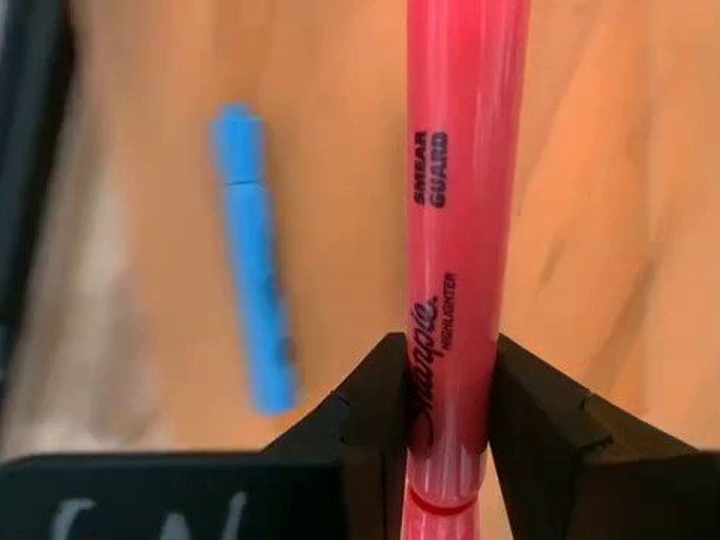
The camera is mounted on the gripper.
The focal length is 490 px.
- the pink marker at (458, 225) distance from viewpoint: 0.074 metres
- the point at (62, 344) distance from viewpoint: 0.220 metres
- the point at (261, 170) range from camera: 0.192 metres
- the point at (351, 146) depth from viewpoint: 0.194 metres
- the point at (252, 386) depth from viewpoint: 0.212 metres
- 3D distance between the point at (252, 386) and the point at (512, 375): 0.153 metres
